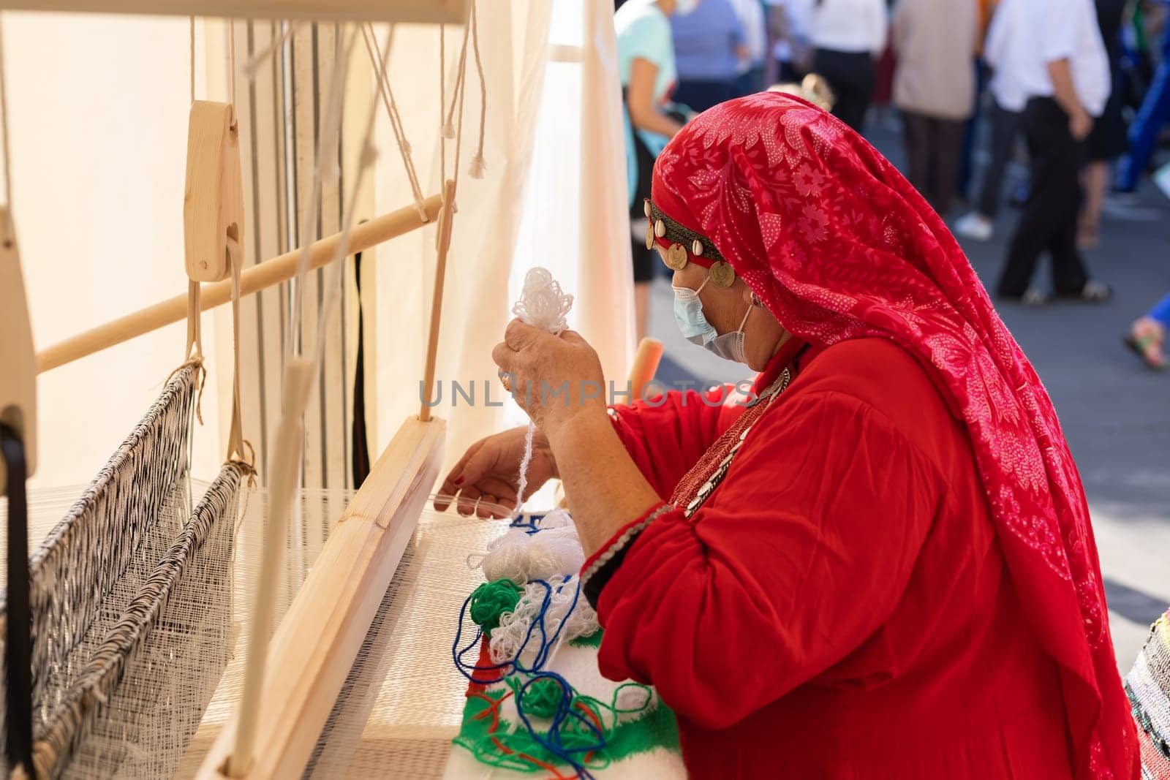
[INFO] the loom string at column 392, row 113 z distance from camera: 166 cm
[INFO] camera depth of the green yarn at column 521, row 742: 146 cm
[INFO] depth reading for the wooden peg at column 210, row 192: 154 cm
[INFO] the red sleeve at column 774, row 563 camera distance: 144 cm
